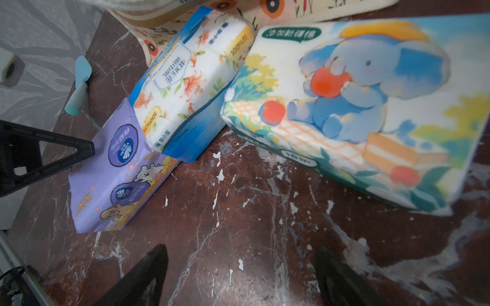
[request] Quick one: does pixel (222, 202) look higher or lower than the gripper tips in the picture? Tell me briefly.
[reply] Pixel (222, 202) is higher in the picture.
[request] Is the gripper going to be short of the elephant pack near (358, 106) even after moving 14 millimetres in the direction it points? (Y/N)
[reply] Y
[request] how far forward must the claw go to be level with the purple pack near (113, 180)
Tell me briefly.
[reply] The purple pack near (113, 180): 88 millimetres.
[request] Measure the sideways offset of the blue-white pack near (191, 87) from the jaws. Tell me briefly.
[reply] Best guess: 43 millimetres left.
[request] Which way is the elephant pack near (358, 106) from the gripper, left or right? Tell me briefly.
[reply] I'd say right.
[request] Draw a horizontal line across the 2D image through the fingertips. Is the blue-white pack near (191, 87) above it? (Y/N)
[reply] Y.
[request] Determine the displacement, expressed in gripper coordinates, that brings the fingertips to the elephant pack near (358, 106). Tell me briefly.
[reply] Move 63 millimetres right, 68 millimetres up and 31 millimetres forward.
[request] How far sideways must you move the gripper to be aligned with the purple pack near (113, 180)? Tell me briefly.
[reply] That's 135 millimetres left.
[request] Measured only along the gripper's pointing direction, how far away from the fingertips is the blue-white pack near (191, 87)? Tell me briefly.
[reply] Around 94 millimetres to go.
